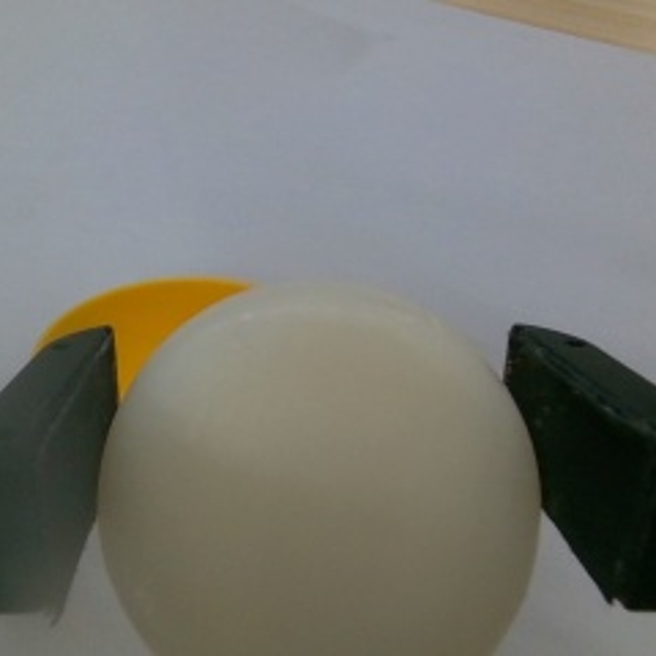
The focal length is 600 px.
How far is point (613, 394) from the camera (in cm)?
7.3
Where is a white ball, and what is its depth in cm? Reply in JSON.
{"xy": [321, 504], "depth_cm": 7.4}
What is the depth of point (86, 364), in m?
0.086
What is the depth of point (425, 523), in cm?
7.4
